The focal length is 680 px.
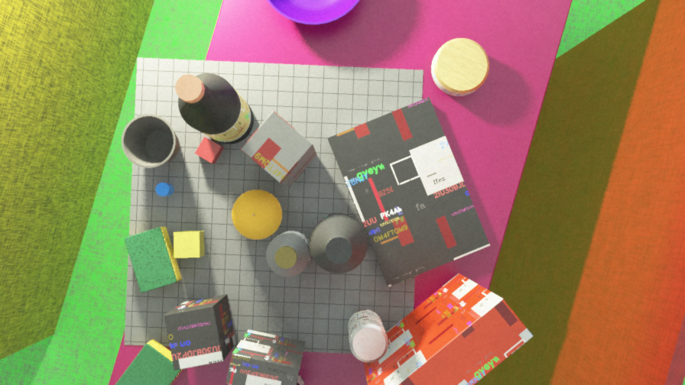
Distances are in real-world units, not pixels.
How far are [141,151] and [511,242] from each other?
0.93 meters

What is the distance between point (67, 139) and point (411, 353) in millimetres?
975

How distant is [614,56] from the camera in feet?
4.23

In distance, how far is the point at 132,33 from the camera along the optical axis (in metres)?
1.68

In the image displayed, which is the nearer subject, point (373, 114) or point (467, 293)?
point (467, 293)

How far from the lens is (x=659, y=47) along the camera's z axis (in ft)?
3.58

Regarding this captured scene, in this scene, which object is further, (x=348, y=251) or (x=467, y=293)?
(x=467, y=293)

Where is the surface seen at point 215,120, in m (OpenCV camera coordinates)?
(-0.160, -0.091, 0.863)

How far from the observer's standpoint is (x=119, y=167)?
5.763 ft

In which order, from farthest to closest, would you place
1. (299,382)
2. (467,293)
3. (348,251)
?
(299,382) > (467,293) > (348,251)

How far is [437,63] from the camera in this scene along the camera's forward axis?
104.1 centimetres

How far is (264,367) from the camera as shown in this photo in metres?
0.90

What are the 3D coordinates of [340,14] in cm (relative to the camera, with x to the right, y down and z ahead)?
(-0.3, -26.6, 102.3)

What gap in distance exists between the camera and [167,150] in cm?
106.4

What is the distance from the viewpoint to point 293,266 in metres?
0.95

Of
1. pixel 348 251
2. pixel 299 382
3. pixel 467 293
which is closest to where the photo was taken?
pixel 348 251

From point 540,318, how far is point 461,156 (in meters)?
0.39

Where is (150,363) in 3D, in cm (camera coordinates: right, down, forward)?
(-28.7, 25.5, 102.3)

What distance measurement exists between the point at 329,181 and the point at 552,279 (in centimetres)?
48.9

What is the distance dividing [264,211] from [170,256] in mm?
165

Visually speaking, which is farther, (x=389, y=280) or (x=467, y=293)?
(x=389, y=280)

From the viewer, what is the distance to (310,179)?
3.510 feet

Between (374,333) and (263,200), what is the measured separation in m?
0.25
